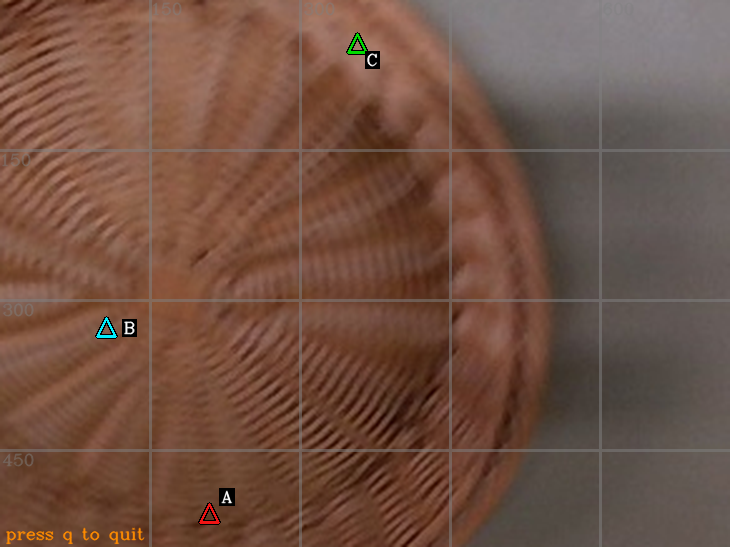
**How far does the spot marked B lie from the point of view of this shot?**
~42.8cm.

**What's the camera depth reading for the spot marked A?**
~44.2cm.

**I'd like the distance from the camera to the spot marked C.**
~35.1cm.

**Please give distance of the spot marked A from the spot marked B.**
~9.2cm.

